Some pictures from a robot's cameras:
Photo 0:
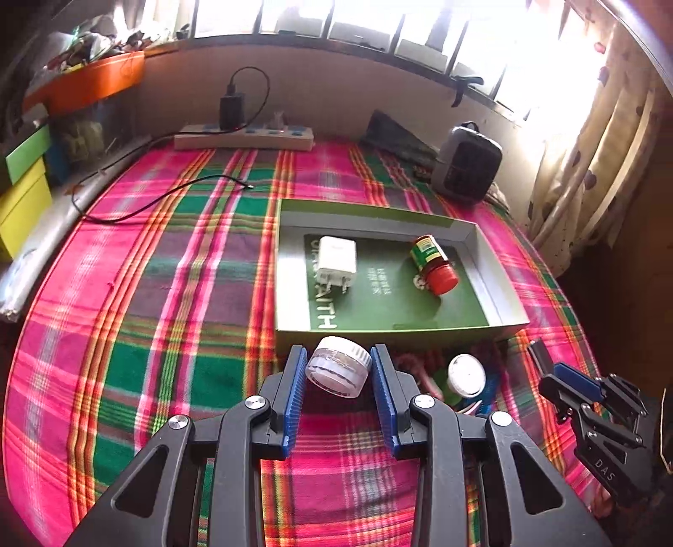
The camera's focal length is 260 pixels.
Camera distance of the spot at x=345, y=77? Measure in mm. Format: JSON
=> {"value_mm": 398}
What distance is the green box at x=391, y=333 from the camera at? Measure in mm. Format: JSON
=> {"value_mm": 165}
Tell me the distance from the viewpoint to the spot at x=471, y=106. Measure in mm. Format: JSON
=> {"value_mm": 438}
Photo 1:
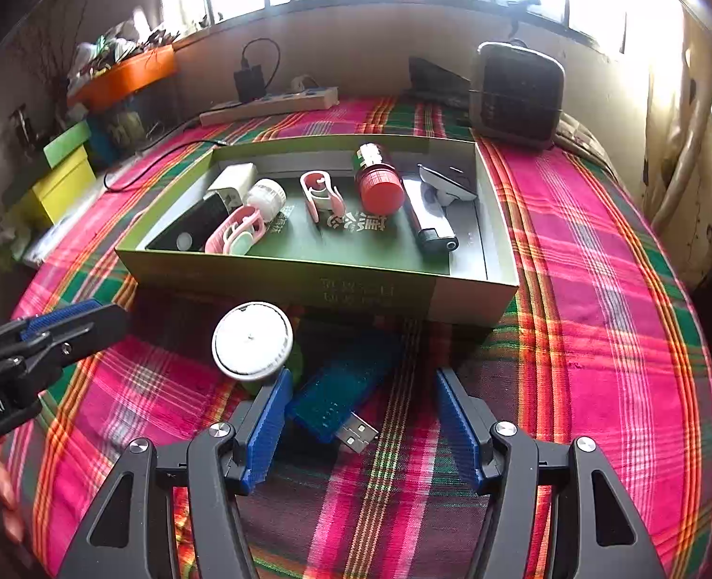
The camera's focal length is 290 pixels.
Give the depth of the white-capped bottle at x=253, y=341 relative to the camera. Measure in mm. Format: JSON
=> {"value_mm": 106}
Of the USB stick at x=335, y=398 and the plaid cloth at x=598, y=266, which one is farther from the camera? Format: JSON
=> {"value": "plaid cloth"}
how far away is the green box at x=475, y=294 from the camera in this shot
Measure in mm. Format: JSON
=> {"value_mm": 119}
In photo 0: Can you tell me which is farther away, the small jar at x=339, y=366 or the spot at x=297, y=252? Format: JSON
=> {"value": "spot at x=297, y=252"}
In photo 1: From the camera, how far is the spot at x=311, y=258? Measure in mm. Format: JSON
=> {"value_mm": 173}
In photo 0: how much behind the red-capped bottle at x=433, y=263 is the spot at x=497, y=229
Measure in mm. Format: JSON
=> {"value_mm": 158}
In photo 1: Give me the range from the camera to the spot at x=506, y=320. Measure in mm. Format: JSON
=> {"value_mm": 138}
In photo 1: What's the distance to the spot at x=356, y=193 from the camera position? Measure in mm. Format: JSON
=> {"value_mm": 214}
